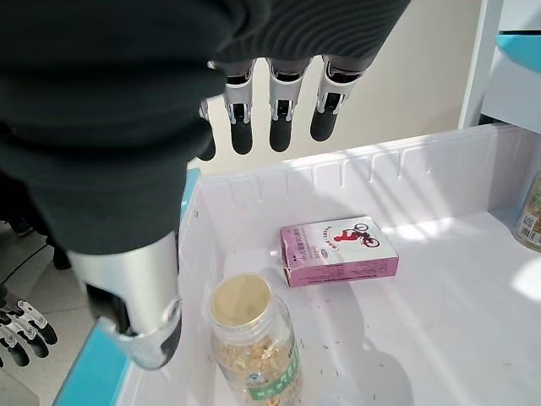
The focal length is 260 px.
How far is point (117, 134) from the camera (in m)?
0.047
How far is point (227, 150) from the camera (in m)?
0.575
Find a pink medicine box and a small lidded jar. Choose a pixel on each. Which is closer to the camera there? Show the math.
Pink medicine box: at (338, 251), depth ≈ 26.9 cm
Small lidded jar: at (253, 338), depth ≈ 14.7 cm
Compare the depths: 14.7 < 26.9
Closer to the camera: small lidded jar
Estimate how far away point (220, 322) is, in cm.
14.5
